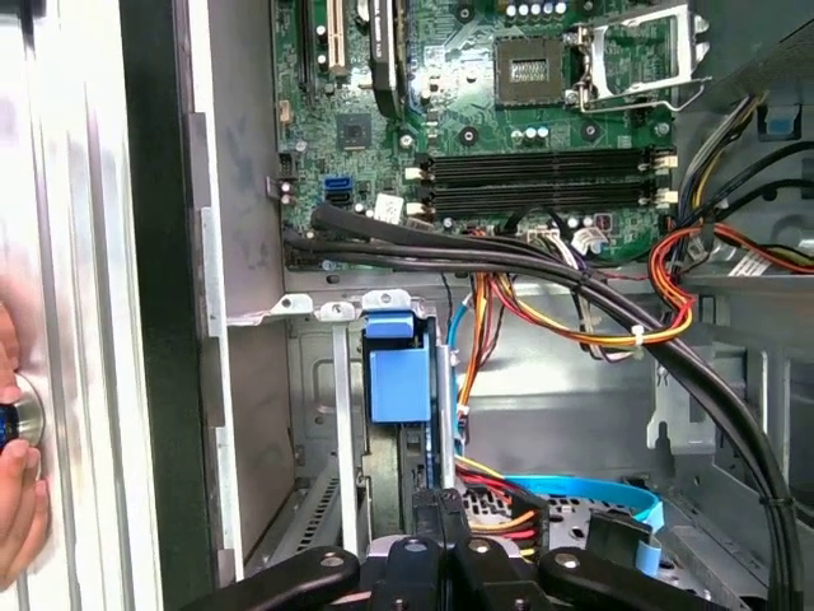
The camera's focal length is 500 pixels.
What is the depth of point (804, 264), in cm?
30.2
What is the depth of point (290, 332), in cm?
34.0
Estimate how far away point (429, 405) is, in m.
0.185
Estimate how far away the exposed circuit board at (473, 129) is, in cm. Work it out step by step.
Actual size ≈ 24.2 cm
Endpoints: (279, 129), (670, 129)
Apparent size = 670 − 279 = 391 px
Depth = focal length × actual size / apparent size = 500 × 24.2 / 391 = 30.9 cm
